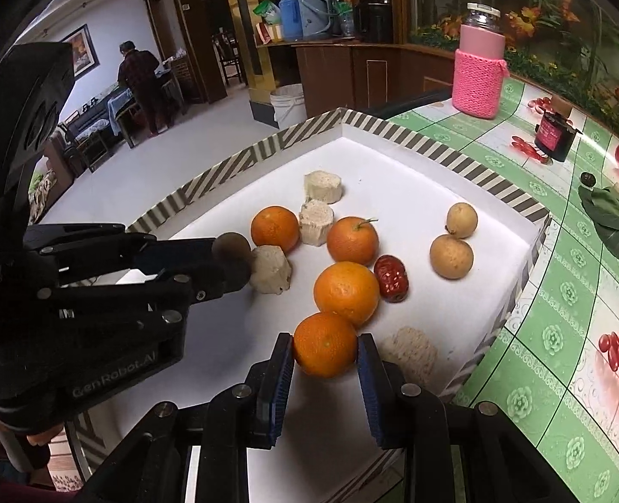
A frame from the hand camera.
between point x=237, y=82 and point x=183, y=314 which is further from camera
point x=237, y=82

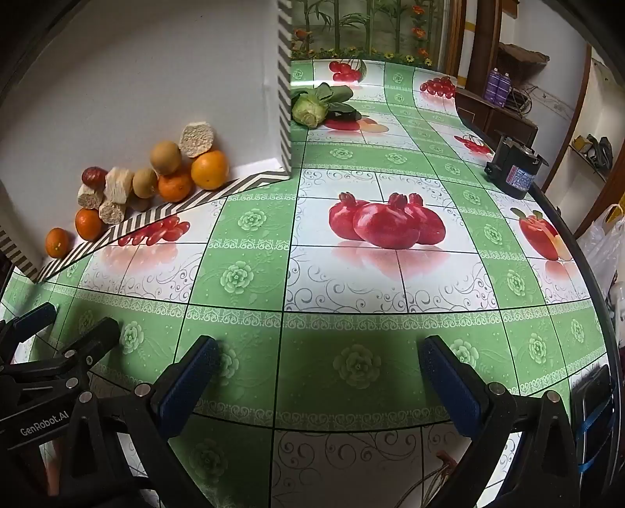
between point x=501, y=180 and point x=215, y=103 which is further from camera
point x=501, y=180

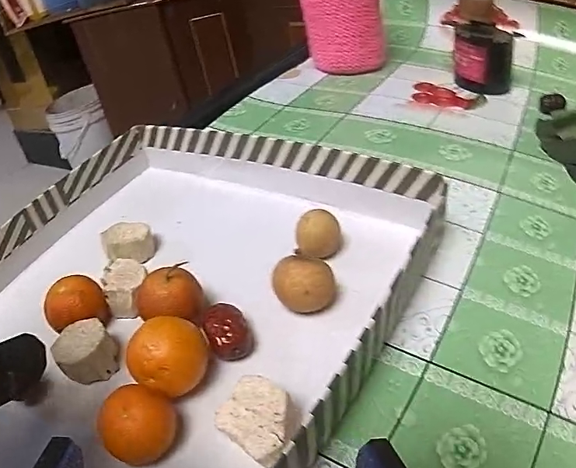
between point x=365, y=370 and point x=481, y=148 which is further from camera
point x=481, y=148

